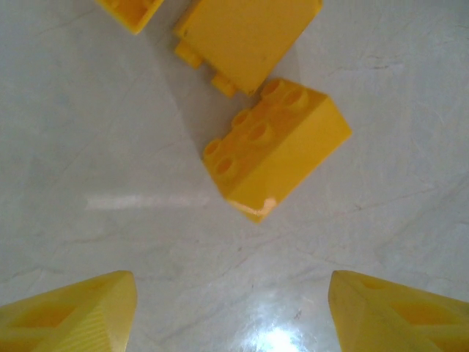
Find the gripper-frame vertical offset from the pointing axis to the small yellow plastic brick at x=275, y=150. 3.9 cm up
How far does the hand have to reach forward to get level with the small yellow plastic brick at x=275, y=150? About 1.9 cm
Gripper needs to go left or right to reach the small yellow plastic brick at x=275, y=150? Right
